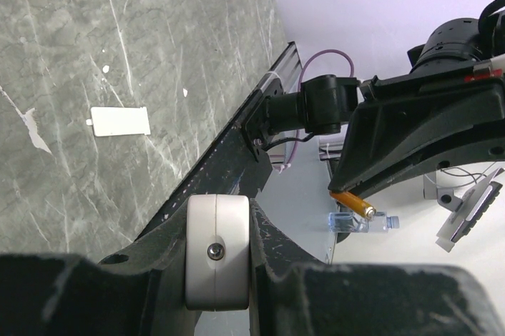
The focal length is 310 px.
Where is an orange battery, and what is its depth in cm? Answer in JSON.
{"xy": [345, 198], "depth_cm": 22.7}
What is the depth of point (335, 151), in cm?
83.3
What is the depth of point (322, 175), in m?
0.860
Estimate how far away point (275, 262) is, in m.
0.073
